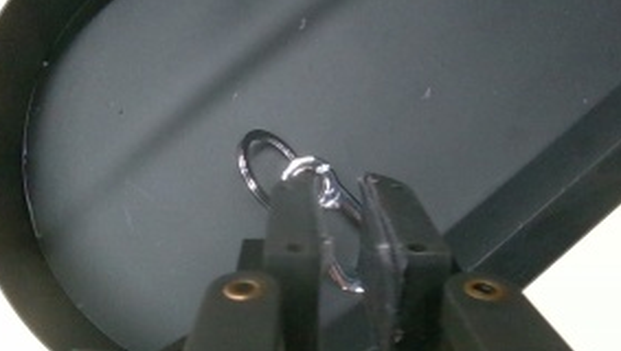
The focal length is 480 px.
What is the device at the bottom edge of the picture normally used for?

It is normally used for grasping and holding objects.

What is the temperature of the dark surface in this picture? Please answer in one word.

Unknown

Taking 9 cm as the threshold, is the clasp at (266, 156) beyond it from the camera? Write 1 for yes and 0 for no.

1

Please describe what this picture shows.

The picture shows the black jaws of a gripper positioned over a shiny metal ring and clasp lying in a dark tray with a raised rim.

